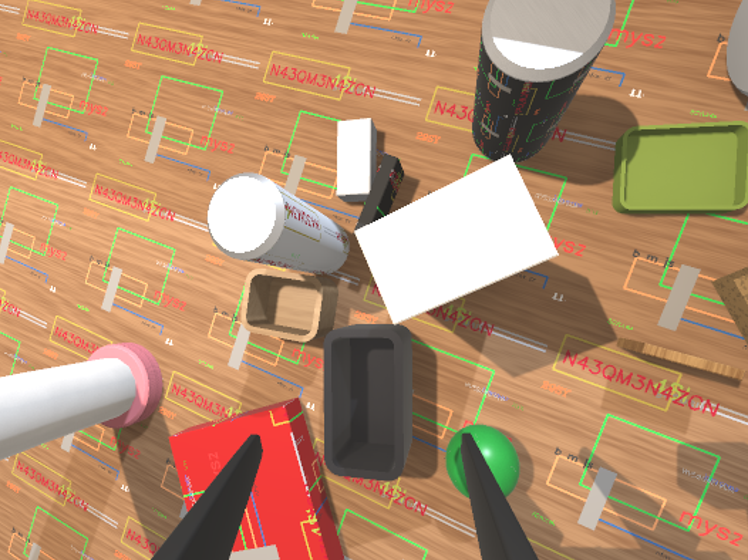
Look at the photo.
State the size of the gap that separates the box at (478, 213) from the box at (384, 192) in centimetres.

~3 centimeters

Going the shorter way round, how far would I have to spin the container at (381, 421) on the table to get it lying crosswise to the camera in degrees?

~90°

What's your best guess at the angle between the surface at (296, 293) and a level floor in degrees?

~0°

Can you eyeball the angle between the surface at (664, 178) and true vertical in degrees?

~90°

